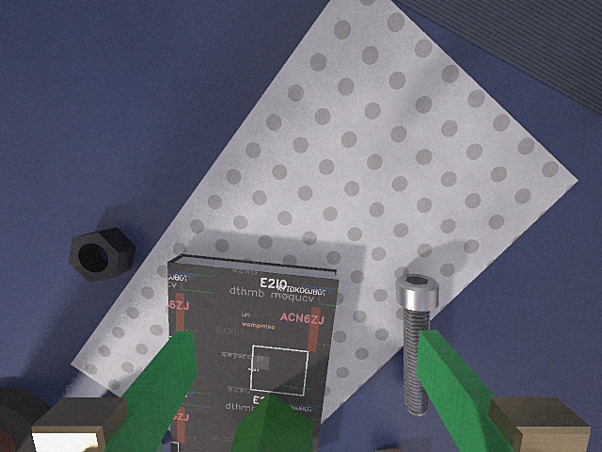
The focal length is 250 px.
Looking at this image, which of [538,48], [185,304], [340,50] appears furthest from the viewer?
[538,48]

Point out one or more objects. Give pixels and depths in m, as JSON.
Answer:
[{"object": "bolt", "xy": [412, 326], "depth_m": 0.200}, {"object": "nut", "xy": [92, 257], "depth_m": 0.215}, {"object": "book", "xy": [249, 343], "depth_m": 0.208}]

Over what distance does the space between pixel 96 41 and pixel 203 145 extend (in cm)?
10.6

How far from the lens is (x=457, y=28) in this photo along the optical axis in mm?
940

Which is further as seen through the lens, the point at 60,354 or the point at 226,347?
the point at 60,354

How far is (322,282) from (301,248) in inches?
1.35

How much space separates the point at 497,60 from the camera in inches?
7.10

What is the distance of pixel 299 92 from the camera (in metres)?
0.19

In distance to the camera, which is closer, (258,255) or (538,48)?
(258,255)

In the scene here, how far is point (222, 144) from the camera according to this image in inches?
7.88

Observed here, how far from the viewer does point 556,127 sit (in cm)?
18.7

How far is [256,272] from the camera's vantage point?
0.642 ft

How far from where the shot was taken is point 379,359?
231 mm

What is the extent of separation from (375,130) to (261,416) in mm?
240

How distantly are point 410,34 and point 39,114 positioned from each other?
29.1 cm

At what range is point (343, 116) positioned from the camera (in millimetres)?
191

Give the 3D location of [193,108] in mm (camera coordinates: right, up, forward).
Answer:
(-83, 91, 196)

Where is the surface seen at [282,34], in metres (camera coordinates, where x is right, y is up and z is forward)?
(-0.013, 0.139, 0.183)
